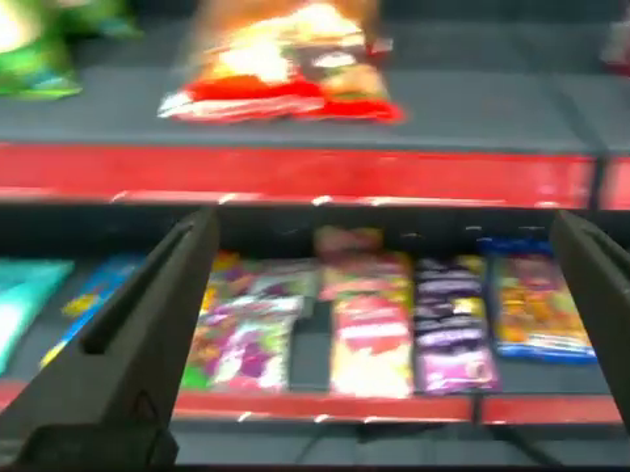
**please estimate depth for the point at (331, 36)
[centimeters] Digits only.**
33.6

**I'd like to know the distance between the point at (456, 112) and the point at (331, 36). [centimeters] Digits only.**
12.1

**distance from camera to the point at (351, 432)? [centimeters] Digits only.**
95.2

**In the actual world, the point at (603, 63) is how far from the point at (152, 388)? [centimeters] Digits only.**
51.5

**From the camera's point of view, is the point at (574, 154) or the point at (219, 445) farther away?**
point at (219, 445)

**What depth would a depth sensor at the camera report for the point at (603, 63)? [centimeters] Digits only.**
42.4

